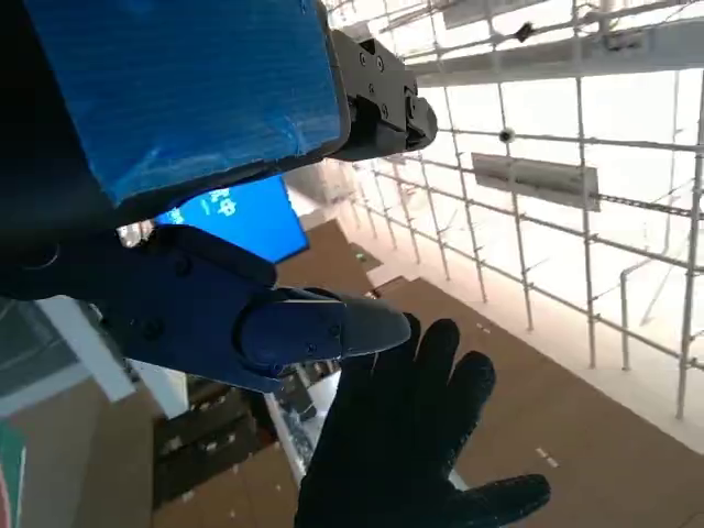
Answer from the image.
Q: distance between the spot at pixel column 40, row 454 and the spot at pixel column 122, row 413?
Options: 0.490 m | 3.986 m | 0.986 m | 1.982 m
0.986 m
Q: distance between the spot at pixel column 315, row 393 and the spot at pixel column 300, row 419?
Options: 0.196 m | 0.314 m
0.314 m
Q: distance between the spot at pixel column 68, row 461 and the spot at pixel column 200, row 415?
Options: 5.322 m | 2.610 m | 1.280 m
1.280 m
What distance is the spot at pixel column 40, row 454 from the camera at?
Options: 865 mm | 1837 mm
1837 mm
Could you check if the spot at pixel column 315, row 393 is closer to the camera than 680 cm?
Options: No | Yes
Yes
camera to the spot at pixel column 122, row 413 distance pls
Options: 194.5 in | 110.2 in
110.2 in
